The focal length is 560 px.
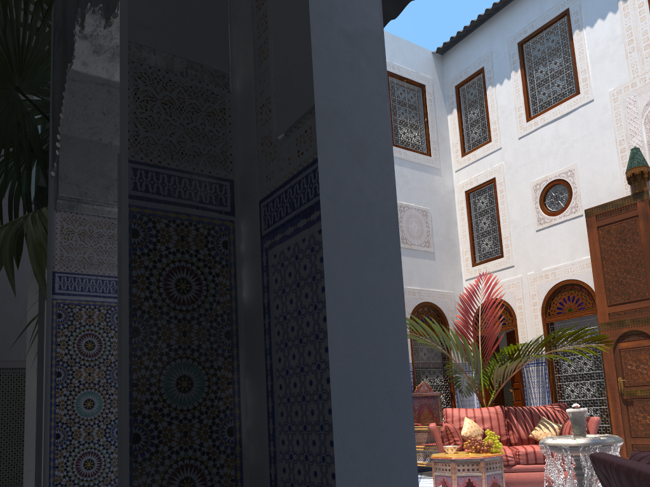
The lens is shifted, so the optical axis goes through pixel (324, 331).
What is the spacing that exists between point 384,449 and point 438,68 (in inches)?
296

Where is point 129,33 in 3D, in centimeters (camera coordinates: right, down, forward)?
(-47, -71, 133)

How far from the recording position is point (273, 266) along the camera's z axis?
1.23 m

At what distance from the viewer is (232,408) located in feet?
4.36

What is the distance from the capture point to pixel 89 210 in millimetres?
2262

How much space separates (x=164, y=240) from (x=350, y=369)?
2.32 feet

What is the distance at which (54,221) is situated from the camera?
2196mm

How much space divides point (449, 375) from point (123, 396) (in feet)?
18.4

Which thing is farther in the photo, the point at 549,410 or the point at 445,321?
the point at 445,321

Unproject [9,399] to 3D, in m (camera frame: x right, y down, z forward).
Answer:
(-3.63, 0.78, 6.41)

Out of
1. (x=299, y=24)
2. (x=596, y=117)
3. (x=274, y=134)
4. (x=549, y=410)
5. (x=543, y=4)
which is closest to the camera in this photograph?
(x=299, y=24)

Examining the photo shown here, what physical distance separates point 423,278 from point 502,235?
1025 millimetres

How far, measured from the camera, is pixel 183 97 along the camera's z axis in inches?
54.4

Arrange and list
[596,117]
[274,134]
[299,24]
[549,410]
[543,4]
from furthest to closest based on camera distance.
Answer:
[543,4], [596,117], [549,410], [274,134], [299,24]

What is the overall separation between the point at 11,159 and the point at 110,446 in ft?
8.03

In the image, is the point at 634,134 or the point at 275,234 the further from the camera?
the point at 634,134

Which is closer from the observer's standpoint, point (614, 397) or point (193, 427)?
point (193, 427)

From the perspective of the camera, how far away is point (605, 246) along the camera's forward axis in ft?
17.3

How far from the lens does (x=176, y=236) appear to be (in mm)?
1317

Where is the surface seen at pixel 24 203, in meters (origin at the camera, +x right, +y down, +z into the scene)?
(-2.11, -0.89, 3.90)

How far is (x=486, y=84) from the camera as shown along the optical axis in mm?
6677

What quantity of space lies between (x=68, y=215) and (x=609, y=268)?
4.78 meters

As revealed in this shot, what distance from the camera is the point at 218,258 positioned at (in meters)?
1.37
